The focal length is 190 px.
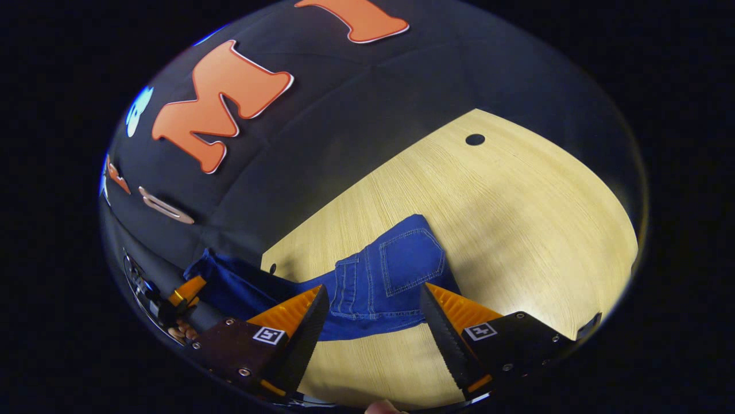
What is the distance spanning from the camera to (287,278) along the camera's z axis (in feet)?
1.77

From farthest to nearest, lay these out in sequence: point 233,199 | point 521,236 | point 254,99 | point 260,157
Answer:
1. point 233,199
2. point 260,157
3. point 254,99
4. point 521,236

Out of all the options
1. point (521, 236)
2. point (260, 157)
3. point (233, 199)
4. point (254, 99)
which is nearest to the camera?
point (521, 236)

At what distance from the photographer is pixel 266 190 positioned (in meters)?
0.49

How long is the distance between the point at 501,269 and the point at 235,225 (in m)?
0.78

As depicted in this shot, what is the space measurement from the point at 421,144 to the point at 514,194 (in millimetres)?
336

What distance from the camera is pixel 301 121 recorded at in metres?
0.36

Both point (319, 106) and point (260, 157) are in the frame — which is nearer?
point (319, 106)

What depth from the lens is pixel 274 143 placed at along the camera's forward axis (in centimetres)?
38.2

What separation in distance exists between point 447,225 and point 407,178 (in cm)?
20.3

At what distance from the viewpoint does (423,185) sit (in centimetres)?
42.4

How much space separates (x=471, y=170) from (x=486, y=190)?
8.0 cm

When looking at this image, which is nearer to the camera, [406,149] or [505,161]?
[505,161]

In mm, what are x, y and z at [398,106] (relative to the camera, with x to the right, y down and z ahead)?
(78, -313, 403)

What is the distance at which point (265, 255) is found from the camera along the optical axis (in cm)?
74.6

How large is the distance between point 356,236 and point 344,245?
4.3cm

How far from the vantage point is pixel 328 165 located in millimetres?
497

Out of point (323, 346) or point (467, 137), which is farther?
point (467, 137)

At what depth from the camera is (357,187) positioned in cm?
57.8

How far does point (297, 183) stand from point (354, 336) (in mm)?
471

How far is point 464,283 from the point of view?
237 millimetres

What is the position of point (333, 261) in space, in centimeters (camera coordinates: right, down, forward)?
(-9.4, 14.9, 45.5)

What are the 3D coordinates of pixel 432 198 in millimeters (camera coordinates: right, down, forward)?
(139, -32, 383)
